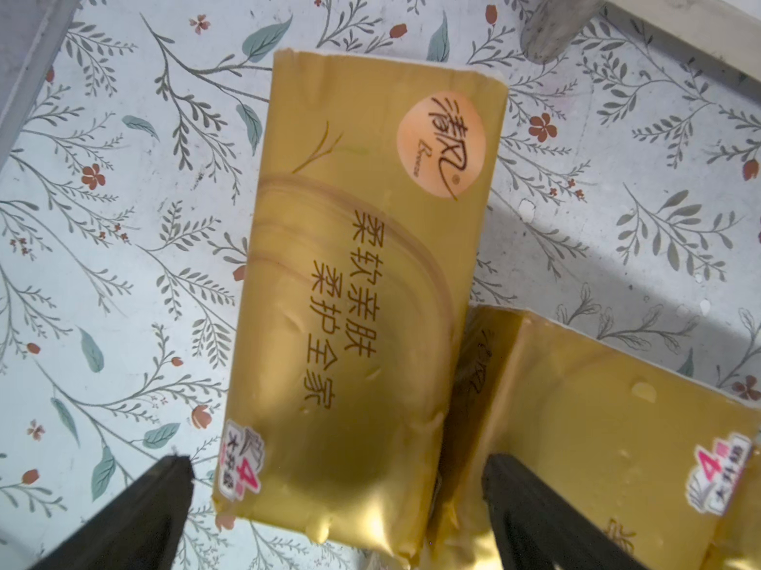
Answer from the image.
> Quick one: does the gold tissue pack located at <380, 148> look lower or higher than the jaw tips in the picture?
higher
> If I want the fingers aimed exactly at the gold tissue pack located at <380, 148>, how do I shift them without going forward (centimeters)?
0.9 centimetres to the right; 7.9 centimetres up
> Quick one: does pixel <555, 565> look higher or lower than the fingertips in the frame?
lower
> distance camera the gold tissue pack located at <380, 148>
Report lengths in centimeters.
9.2 centimetres
